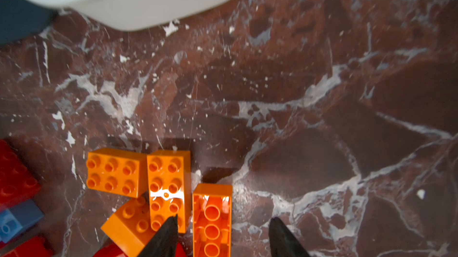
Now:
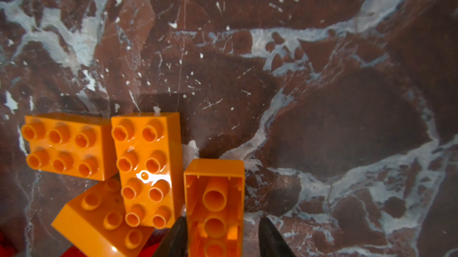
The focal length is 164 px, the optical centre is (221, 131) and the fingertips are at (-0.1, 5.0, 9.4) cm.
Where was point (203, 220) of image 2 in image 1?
[203, 227]
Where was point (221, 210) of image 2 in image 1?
[216, 220]
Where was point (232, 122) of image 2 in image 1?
[226, 159]
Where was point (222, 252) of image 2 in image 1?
[217, 250]
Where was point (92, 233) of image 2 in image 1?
[129, 234]
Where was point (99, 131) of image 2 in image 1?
[138, 164]
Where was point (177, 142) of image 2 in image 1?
[188, 171]
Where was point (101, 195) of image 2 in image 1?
[133, 207]
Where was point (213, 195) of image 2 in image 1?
[211, 209]
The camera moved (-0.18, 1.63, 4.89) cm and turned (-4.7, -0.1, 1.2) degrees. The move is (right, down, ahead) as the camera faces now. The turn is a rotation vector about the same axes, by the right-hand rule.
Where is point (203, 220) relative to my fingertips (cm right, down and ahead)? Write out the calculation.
Same point in image 1: (203, 227)
Lens distortion: small, but non-square pixels can throw off triangulation
Depth ≈ 9.1 cm
Right of the camera ≈ -1.0 cm
Down from the camera ≈ 4.6 cm
Offset = (right, down, depth) - fingertips = (-1.0, 4.6, 9.1) - (-0.1, 5.0, 9.4) = (-0.9, -0.4, -0.3) cm
Between the fingers? yes
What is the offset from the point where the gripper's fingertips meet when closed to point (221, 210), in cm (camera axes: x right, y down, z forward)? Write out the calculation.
Same point in image 1: (216, 220)
Lens distortion: small
Without the rotation = (216, 220) rotated by (4.7, 0.1, -1.2) degrees = (218, 203)
Disparity in y = 203 - 210 = -7 px, too small to triangulate
Depth ≈ 8.7 cm
Right of the camera ≈ 0.0 cm
Down from the camera ≈ 3.9 cm
Offset = (right, down, depth) - fingertips = (0.0, 3.9, 8.7) - (-0.1, 5.0, 9.4) = (0.1, -1.1, -0.7) cm
Between the fingers? maybe
